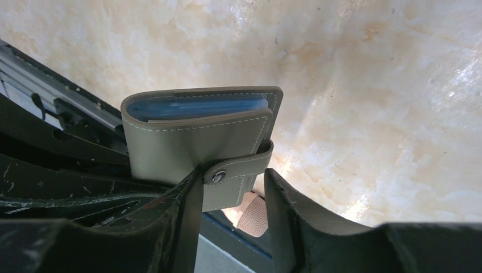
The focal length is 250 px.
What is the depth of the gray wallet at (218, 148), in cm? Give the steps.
Actual size ≈ 7.7 cm
Edges: (129, 153), (273, 146)
Size in the image = √((273 − 129)² + (153 − 146)²) = 144 px
Distance = focal length × actual size / size in the image = 250 × 7.7 / 144 = 13.4 cm
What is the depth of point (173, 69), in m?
0.277
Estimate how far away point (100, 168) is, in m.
0.130
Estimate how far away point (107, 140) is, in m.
0.411
